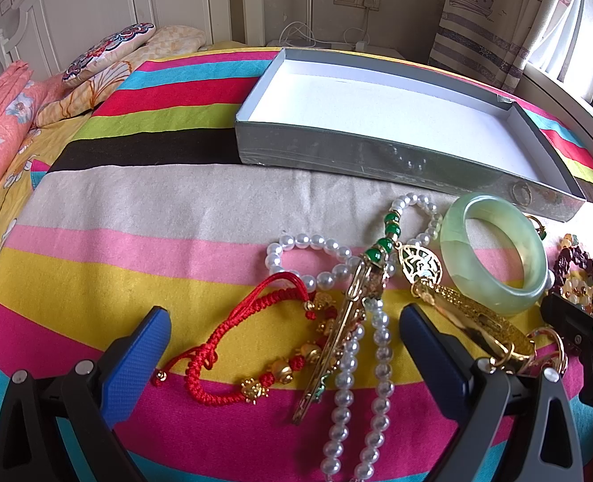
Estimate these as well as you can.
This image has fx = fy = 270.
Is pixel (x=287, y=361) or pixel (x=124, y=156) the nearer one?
pixel (x=287, y=361)

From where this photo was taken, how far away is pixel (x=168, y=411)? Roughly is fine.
0.09 metres

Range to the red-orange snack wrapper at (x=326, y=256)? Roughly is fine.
no red-orange snack wrapper visible

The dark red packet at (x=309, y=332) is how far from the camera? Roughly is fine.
no dark red packet in this image

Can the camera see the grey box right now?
yes

